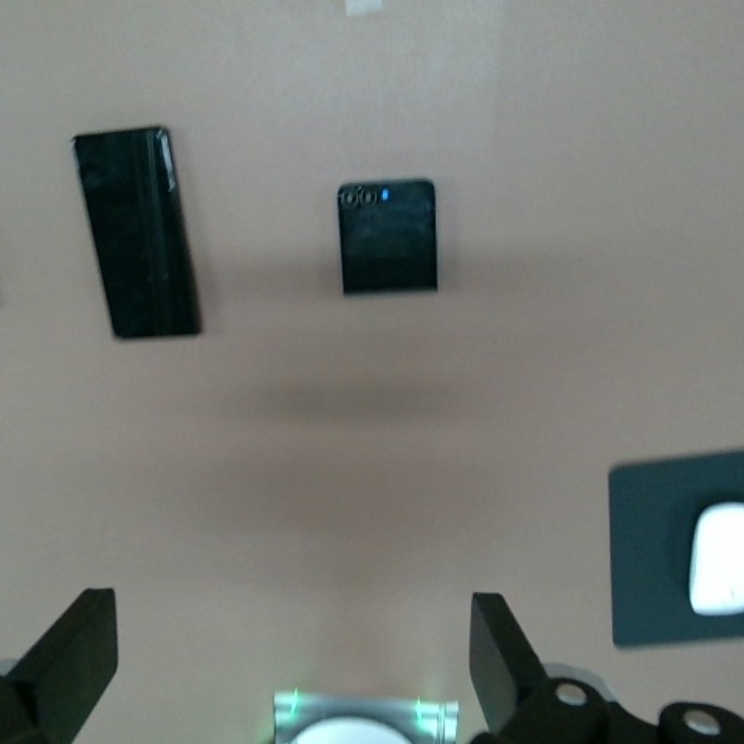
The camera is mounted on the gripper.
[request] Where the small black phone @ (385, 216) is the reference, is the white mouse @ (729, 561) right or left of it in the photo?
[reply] Right.
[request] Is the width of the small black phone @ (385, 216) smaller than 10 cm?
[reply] Yep.
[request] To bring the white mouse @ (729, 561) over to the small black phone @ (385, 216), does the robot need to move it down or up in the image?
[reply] Up.
